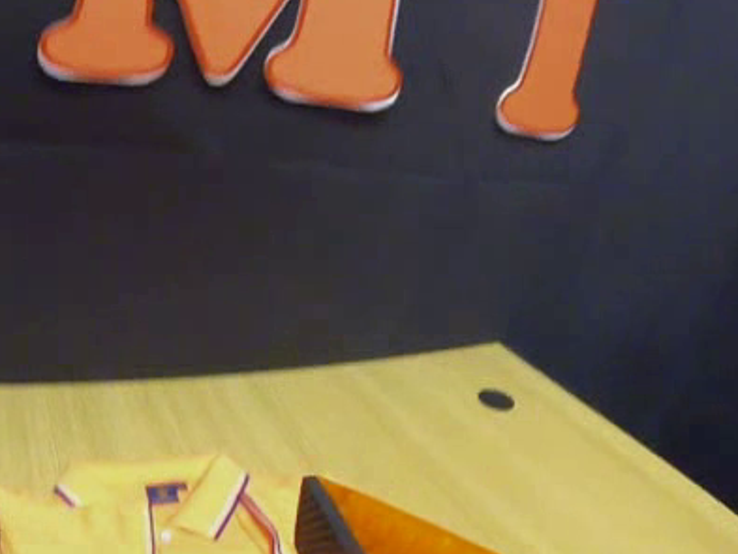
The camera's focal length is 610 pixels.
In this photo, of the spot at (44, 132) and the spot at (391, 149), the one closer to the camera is the spot at (44, 132).
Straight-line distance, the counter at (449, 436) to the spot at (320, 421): 152 mm.
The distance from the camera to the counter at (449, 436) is 670 mm.
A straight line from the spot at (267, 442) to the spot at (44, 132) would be 412 mm long.
